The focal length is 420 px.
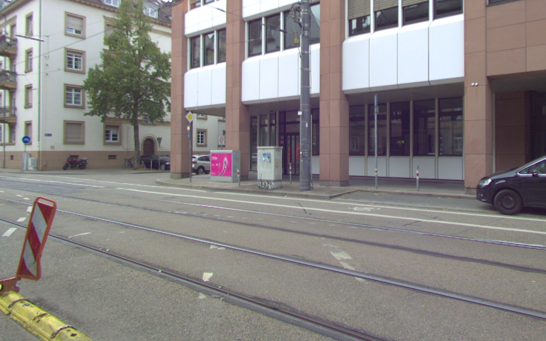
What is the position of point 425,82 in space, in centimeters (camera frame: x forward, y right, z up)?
(1423, 539, 300)

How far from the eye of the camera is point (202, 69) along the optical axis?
75.9 feet

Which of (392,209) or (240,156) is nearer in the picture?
(392,209)

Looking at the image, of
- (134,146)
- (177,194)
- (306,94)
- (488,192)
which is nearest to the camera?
(488,192)

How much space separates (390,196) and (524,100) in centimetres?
670

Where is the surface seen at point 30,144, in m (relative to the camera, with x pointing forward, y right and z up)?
(38.62, -21.25, 2.29)

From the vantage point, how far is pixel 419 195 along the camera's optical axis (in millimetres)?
13946

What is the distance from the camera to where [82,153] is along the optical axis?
3965 cm

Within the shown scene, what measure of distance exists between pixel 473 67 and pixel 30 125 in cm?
3863

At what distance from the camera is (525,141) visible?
50.6ft

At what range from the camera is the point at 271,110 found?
2312cm

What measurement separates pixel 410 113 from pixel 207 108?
35.4 ft

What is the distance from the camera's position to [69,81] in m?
38.6

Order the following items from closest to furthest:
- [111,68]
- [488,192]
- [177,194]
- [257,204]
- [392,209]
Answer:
[488,192]
[392,209]
[257,204]
[177,194]
[111,68]

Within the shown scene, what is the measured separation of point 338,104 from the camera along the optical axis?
54.3 ft

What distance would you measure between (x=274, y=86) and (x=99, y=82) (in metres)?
20.8

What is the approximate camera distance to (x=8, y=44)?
42.8 m

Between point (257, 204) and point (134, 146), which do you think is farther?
point (134, 146)

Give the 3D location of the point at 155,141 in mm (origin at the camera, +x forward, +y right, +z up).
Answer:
(44962, -12221, 2989)

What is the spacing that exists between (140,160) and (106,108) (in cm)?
520

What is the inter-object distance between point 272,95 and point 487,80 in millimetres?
9481

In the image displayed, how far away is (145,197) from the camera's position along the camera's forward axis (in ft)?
50.3

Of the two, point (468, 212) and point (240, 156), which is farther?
point (240, 156)
